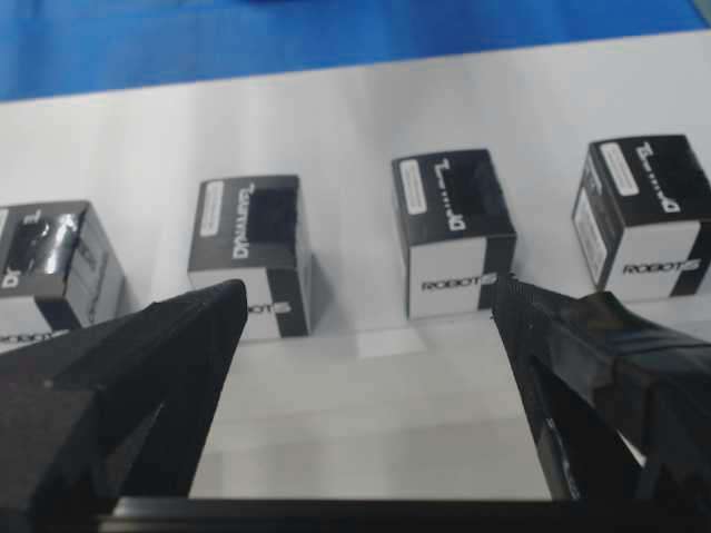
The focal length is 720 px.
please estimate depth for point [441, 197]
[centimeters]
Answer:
32.7 cm
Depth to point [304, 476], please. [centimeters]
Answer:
38.1 cm
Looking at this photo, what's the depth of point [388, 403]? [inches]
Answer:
14.7 in
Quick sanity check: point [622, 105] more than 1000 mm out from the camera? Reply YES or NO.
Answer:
NO
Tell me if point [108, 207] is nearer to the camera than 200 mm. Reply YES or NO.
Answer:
NO
